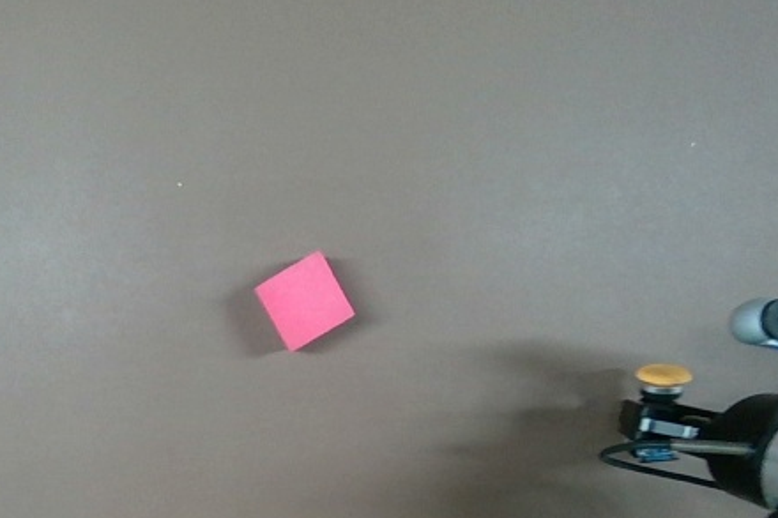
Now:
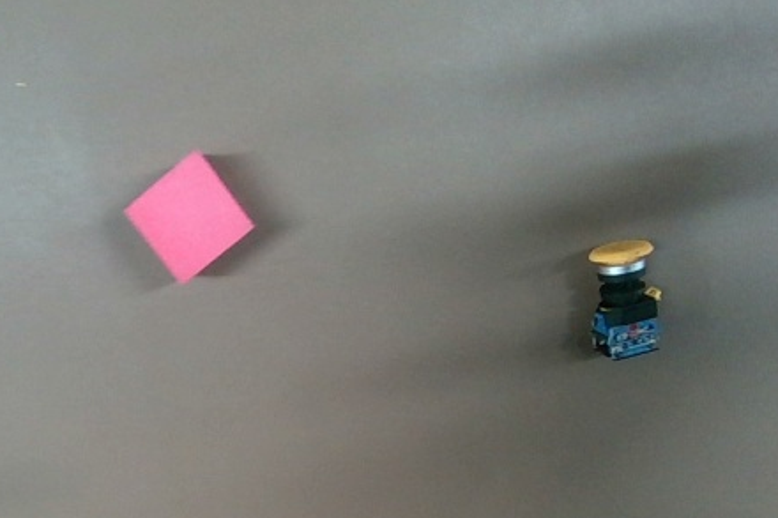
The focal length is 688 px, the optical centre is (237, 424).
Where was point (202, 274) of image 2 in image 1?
[303, 349]
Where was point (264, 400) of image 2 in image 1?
[335, 462]
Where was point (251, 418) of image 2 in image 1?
[323, 476]
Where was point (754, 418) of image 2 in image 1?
out of view
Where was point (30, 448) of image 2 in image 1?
[128, 478]
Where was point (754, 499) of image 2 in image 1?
out of view
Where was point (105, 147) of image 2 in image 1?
[238, 239]
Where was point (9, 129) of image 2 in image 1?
[164, 215]
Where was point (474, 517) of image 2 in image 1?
out of view
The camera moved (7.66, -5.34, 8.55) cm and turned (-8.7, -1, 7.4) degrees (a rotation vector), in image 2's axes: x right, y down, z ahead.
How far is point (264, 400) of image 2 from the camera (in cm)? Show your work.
Match in image 1: (335, 462)
Lens distortion: small
With the camera's turn undone = (335, 462) rotated by (8.7, 1, -7.4) degrees = (345, 344)
Parallax in x = 345 - 264 = 81 px
Pixels from centre = 345 - 237 = 108 px
Depth = (focal length * move right - pixels from centre * move ahead) / parallax = (688 * 7.66 - 108 * 8.55) / 81 = (5270.08 - 923.4) / 81 = 4346.68 / 81 = 53.7 cm
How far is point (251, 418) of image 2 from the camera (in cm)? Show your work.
Match in image 1: (323, 476)
Lens distortion: small
With the camera's turn undone = (323, 476) rotated by (8.7, 1, -7.4) degrees = (335, 359)
Parallax in x = 335 - 251 = 84 px
Pixels from centre = 335 - 237 = 98 px
Depth = (focal length * move right - pixels from centre * move ahead) / parallax = (688 * 7.66 - 98 * 8.55) / 84 = (5270.08 - 837.9) / 84 = 4432.18 / 84 = 52.8 cm
